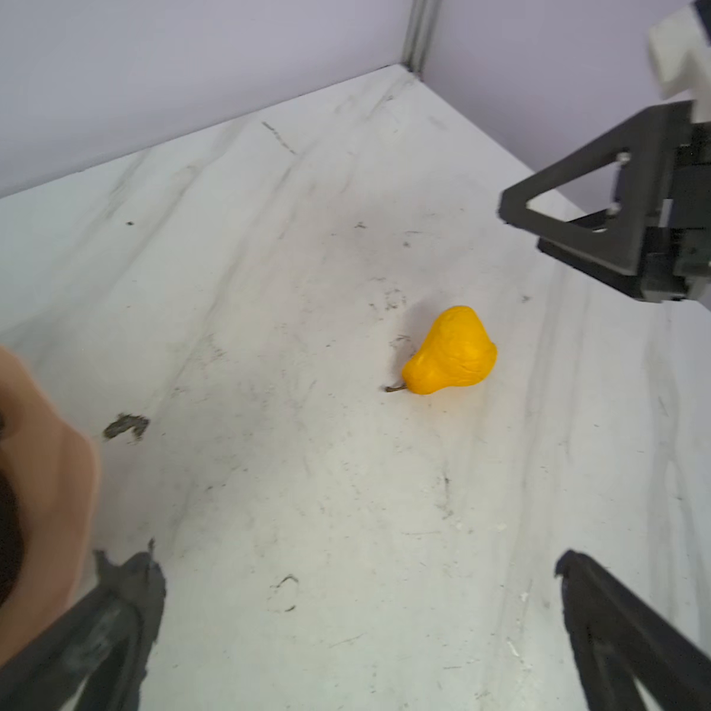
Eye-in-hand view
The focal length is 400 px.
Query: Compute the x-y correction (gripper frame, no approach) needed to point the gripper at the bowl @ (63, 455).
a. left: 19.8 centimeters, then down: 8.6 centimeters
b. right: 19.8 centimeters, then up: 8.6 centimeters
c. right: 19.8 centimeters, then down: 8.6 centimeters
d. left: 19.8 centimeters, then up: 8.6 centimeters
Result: a. left: 19.8 centimeters, then down: 8.6 centimeters
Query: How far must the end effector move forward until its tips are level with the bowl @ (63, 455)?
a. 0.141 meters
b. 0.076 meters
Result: a. 0.141 meters
